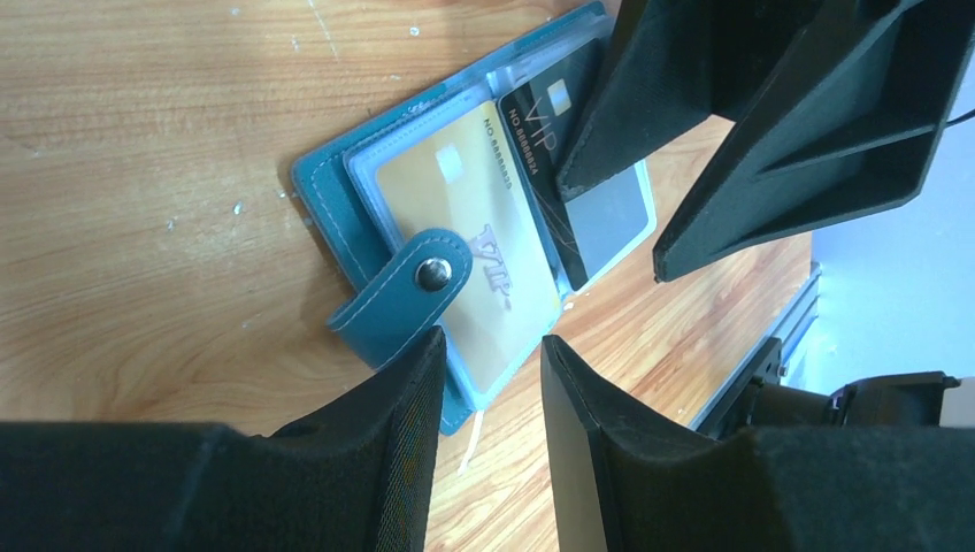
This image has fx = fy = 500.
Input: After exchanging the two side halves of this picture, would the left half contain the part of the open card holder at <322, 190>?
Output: no
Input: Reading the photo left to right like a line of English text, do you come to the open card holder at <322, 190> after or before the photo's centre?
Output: before
